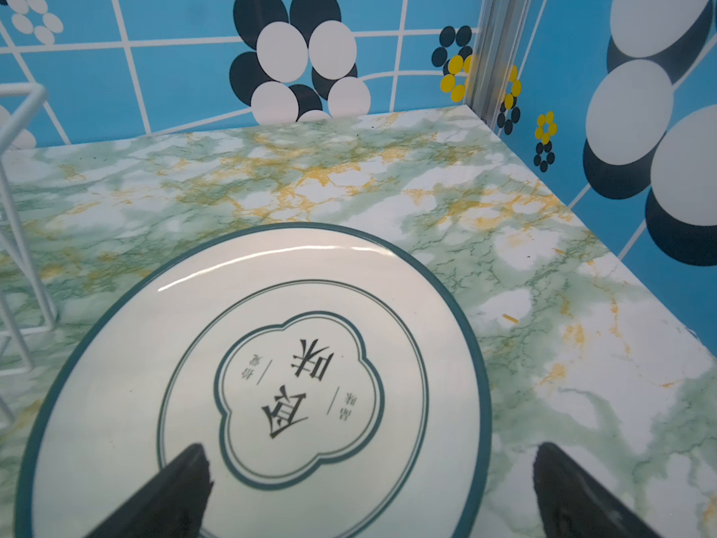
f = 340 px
Seen from the camera, the surface at (464,48) lies at a depth of 0.41m.
The range from the camera to the surface at (709,199) is 0.23m.
The distance from the camera to the surface at (230,251) comes out to 0.19m.
Seen from the camera, the surface at (542,97) lies at a depth of 0.37m.
